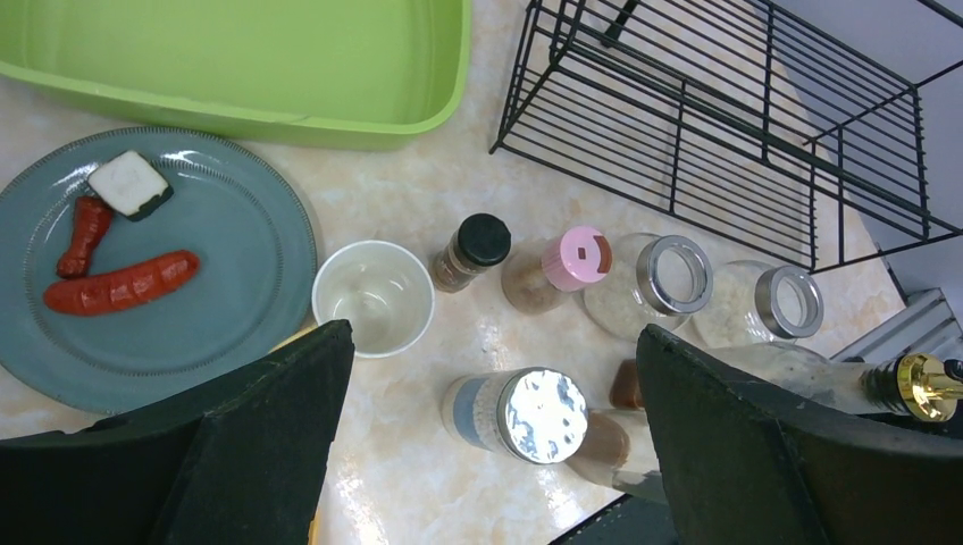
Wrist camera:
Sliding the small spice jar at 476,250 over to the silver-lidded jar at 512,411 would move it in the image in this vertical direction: down.
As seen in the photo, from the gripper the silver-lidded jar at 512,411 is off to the right.
